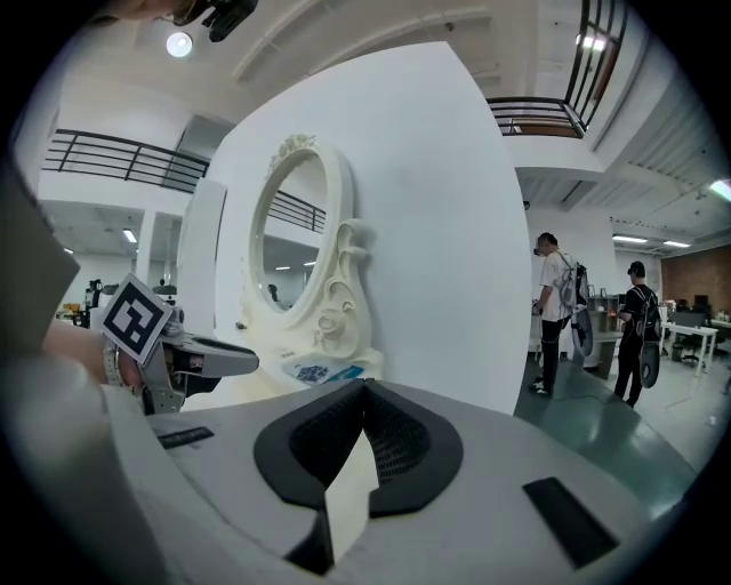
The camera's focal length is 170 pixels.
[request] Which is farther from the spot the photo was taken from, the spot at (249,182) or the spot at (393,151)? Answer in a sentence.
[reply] Between the spot at (249,182) and the spot at (393,151), the one lying at greater depth is the spot at (249,182).
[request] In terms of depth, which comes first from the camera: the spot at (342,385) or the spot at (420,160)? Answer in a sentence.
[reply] For the spot at (342,385) versus the spot at (420,160), closer to the camera is the spot at (342,385).
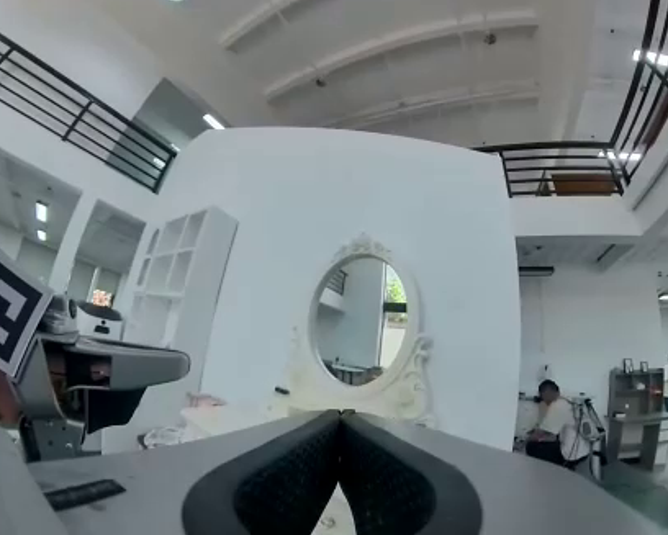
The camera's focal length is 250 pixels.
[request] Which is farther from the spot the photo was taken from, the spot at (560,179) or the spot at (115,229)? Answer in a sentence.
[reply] Between the spot at (560,179) and the spot at (115,229), the one lying at greater depth is the spot at (115,229).
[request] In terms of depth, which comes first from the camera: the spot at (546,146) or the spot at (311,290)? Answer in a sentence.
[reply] For the spot at (546,146) versus the spot at (311,290), closer to the camera is the spot at (311,290).
